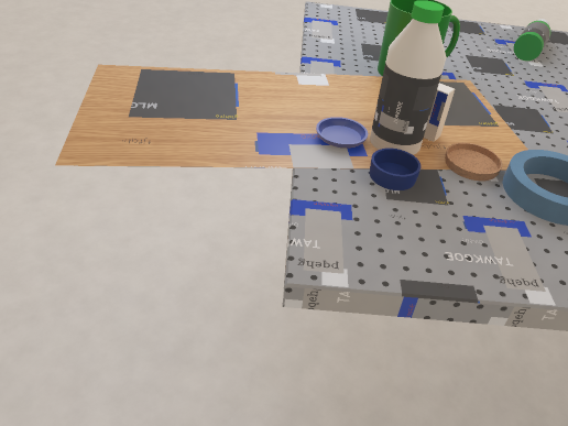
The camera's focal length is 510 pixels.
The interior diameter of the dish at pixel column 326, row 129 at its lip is 5.5 cm.
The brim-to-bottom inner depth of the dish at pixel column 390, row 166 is 1.7 cm.
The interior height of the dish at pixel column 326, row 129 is 0.8 cm.
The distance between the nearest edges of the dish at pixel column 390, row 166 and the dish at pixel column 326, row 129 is 3.1 cm.
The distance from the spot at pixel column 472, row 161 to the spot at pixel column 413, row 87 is 12.2 cm.
